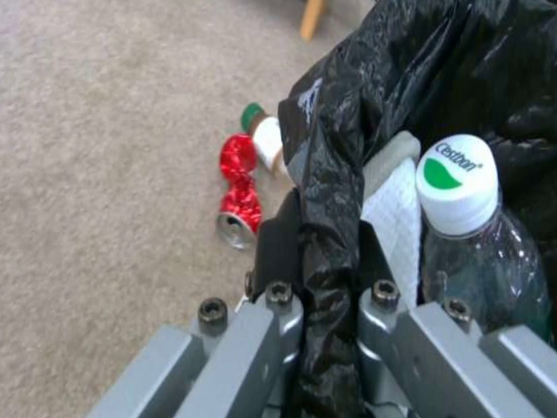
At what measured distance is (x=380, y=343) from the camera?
9.1 cm

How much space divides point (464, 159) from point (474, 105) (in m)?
0.04

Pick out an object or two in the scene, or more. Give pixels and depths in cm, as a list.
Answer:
- crushed red can (239, 191): 42.1 cm
- small green-capped bottle (263, 137): 50.0 cm

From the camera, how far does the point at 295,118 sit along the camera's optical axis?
0.461ft

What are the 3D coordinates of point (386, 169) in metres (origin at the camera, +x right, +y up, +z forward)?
(0.047, 0.013, 0.143)

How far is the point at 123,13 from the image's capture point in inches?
24.54

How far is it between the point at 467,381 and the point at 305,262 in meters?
0.05

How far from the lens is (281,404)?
0.09 metres

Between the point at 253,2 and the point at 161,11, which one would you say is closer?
the point at 161,11

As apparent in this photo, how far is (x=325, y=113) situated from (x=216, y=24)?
2.209 feet

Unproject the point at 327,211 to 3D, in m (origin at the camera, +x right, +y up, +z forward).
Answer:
(0.016, -0.001, 0.109)

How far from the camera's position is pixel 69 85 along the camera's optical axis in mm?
484

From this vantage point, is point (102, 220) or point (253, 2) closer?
point (102, 220)

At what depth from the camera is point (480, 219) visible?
0.14 meters

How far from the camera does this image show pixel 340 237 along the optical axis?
10.5 cm

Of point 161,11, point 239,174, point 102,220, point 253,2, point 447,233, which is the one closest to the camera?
point 447,233

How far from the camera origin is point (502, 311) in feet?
0.52

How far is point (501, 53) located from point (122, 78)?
0.52 meters
